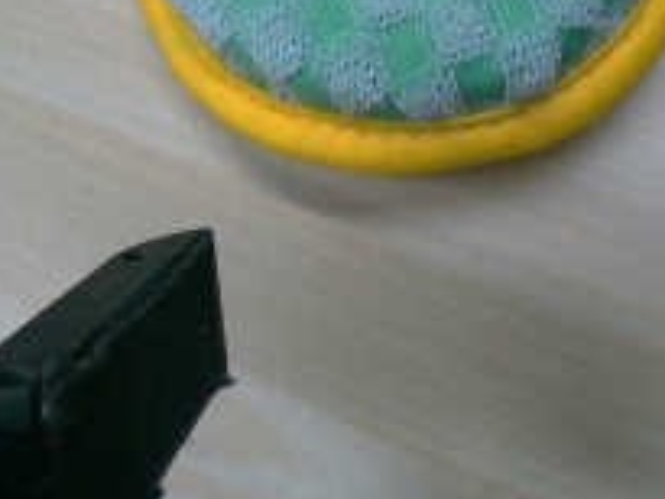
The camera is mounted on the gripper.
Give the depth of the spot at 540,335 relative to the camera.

137 mm.

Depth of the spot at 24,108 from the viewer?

168 mm.

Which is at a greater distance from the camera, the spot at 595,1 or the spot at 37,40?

The spot at 37,40.

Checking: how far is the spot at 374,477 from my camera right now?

141 mm.

